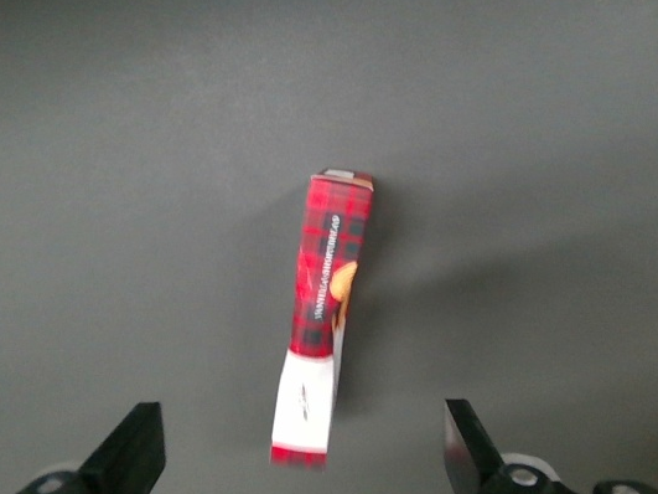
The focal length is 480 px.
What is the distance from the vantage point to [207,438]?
1.513 ft

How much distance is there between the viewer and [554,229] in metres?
0.406

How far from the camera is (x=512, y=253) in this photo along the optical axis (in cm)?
41.2

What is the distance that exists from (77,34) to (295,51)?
0.179m

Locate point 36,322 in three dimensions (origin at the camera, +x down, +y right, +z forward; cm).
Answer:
(6.9, -27.0, 44.5)

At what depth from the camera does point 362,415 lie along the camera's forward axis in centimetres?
44.9

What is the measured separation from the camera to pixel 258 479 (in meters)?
0.468

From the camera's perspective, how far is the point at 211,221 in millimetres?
418

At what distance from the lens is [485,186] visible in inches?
15.82

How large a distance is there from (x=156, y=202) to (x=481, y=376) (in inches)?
12.92

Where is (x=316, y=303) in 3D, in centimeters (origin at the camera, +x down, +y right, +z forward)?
(3.7, -0.8, 31.7)

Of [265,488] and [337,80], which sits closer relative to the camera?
[337,80]

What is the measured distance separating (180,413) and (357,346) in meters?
0.182

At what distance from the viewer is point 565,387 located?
1.423 feet

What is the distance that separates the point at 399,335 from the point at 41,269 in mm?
328

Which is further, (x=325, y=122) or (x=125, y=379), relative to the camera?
(x=125, y=379)

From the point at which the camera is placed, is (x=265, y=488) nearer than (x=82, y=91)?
No

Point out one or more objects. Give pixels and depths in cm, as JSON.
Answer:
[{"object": "box", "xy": [330, 305], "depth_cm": 31.8}]
